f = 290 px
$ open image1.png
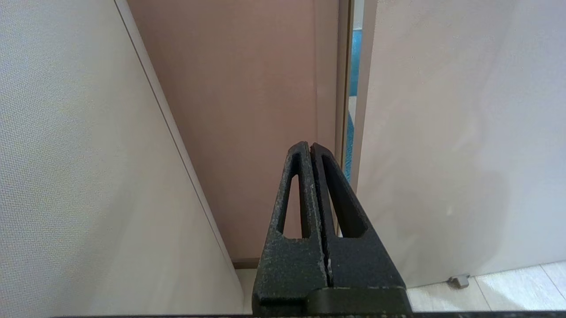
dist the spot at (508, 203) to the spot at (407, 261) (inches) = 10.1
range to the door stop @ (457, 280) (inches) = 30.5
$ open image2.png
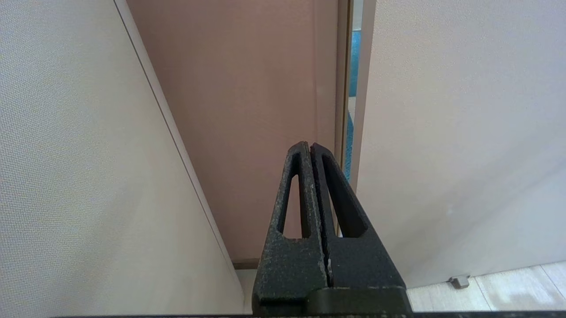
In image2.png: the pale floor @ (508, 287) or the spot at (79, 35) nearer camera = spot at (79, 35)
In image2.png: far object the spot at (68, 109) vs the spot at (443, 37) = spot at (443, 37)
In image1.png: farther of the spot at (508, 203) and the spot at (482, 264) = spot at (482, 264)
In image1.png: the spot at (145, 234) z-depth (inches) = 15.3
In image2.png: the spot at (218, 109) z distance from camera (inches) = 22.8
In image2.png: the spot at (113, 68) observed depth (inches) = 13.7
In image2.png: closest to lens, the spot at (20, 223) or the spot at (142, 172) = spot at (20, 223)
